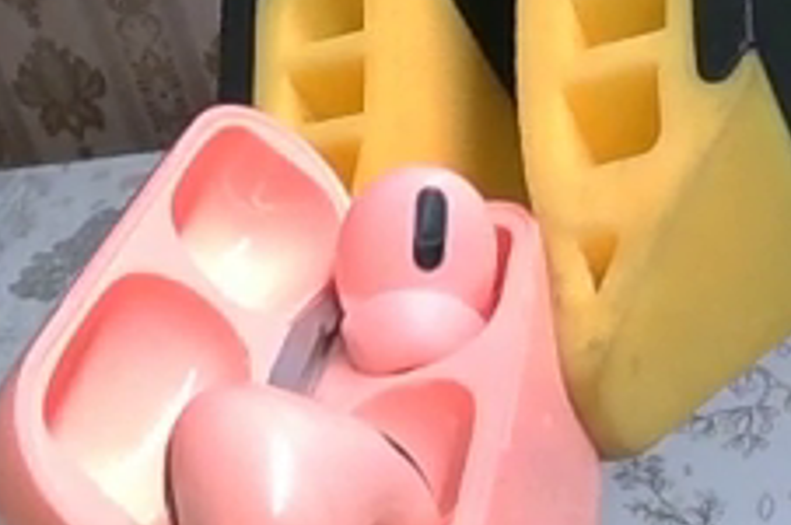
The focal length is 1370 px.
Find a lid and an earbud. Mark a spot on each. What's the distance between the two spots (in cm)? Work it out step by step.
Lid: at (208, 274), depth ~ 12.4 cm
Earbud: at (418, 250), depth ~ 12.4 cm
Gap across the image ~ 1.9 cm
Depth gap = 12.4 - 12.4 = 0.0 cm
Total distance = sqrt(gap across the image**2 + depth gap**2) = sqrt(1.9**2 + 0.0**2) = 1.9 cm
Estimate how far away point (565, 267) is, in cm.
13.3
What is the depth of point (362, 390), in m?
0.12
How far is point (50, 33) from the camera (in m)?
0.86
